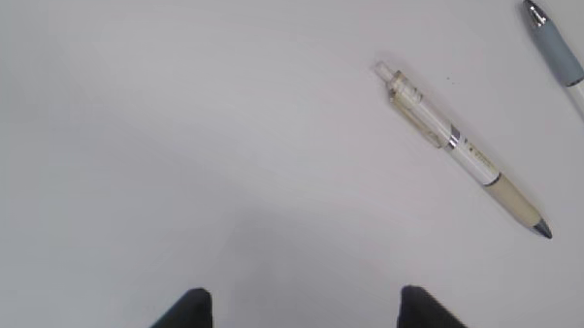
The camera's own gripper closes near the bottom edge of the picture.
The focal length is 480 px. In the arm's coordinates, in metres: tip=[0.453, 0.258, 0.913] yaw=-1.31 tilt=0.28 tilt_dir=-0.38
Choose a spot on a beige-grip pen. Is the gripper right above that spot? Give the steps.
Beige-grip pen: at (434, 125)
Spot straight below the gripper: (258, 213)
Gap right in the image ≈ 0.099 m
Gap up in the image ≈ 0.049 m
Image right, in the arm's axes = (cos(yaw), sin(yaw)) = (cos(-1.31), sin(-1.31)) = (0.258, -0.966)
Image up, in the arm's axes = (-sin(yaw), cos(yaw)) = (0.966, 0.258)
Move = gap right × image right + gap up × image up = 0.099 × (0.258, -0.966) + 0.049 × (0.966, 0.258) = (0.073, -0.083) m
Target = tip + move = (0.453, 0.258) + (0.073, -0.083) = (0.526, 0.175) m
Length of the move = √(0.073² + (-0.083)²) = 0.111 m
Lined up (within 0.02 m)? 0.111 ≥ 0.02, so no
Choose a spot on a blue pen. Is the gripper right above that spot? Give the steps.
Blue pen: at (565, 66)
Spot straight below the gripper: (258, 213)
Gap right in the image ≈ 0.177 m
Gap up in the image ≈ 0.083 m
Image right, in the arm's axes = (cos(yaw), sin(yaw)) = (cos(-1.31), sin(-1.31)) = (0.258, -0.966)
Image up, in the arm's axes = (-sin(yaw), cos(yaw)) = (0.966, 0.258)
Move = gap right × image right + gap up × image up = 0.177 × (0.258, -0.966) + 0.083 × (0.966, 0.258) = (0.126, -0.150) m
Target = tip + move = (0.453, 0.258) + (0.126, -0.150) = (0.579, 0.108) m
Length of the move = √(0.126² + (-0.150)²) = 0.196 m
Lined up (within 0.02 m)? 0.196 ≥ 0.02, so no
